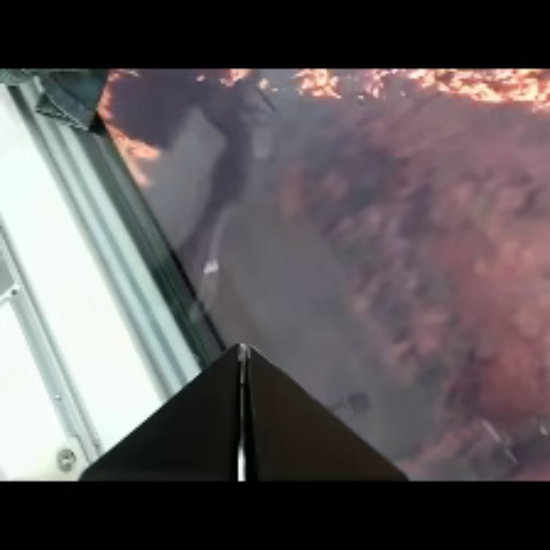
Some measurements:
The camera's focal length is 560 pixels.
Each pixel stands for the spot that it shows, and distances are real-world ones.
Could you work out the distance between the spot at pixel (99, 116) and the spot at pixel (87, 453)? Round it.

Approximately 28 centimeters

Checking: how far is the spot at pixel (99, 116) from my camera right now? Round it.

Approximately 48 centimeters

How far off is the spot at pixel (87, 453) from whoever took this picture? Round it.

Approximately 45 centimeters

